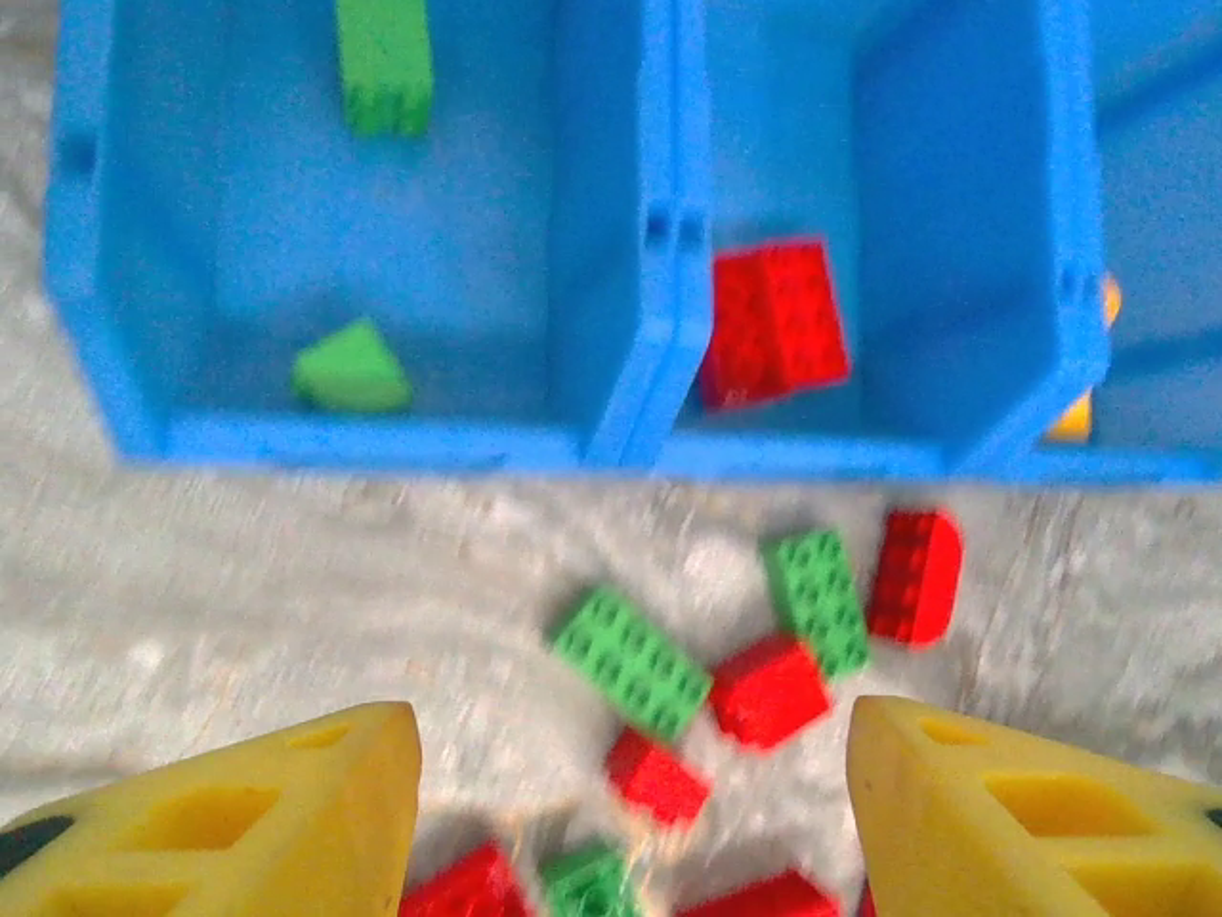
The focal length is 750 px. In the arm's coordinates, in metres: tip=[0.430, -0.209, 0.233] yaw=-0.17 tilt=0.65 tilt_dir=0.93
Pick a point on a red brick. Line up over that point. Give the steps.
Red brick: pixel (774, 319)
Where the gripper would land: (452, 614)
Offset right in the picture ≈ 0.129 m
Offset up in the picture ≈ 0.124 m
Picture right, in the arm's axes = (cos(yaw), sin(yaw)) = (cos(-0.17), sin(-0.17)) = (0.986, -0.169)
Picture up, in the arm's axes = (-sin(yaw), cos(yaw)) = (0.169, 0.986)
Move = offset right · picture right + offset up · picture up = 0.129 · (0.986, -0.169) + 0.124 · (0.169, 0.986) = (0.148, 0.100) m
New position = tip + move = (0.430, -0.209) + (0.148, 0.100) = (0.578, -0.109) m
Length of the move = √(0.148² + 0.100²) = 0.179 m
Lined up before the move (within 0.02 m)? 0.179 ≥ 0.02, so no
